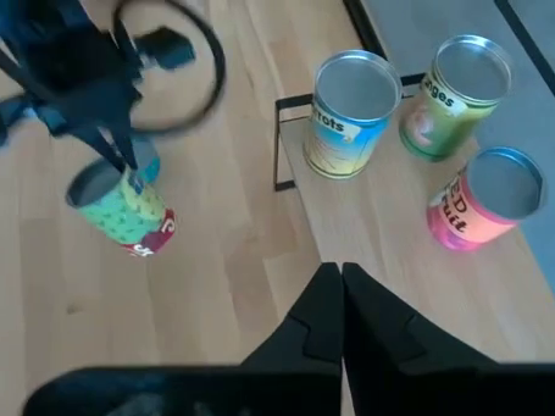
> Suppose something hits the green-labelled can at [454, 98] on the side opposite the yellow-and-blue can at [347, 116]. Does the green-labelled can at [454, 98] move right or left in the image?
Left.
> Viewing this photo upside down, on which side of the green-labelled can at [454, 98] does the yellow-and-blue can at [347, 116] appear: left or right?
Right.
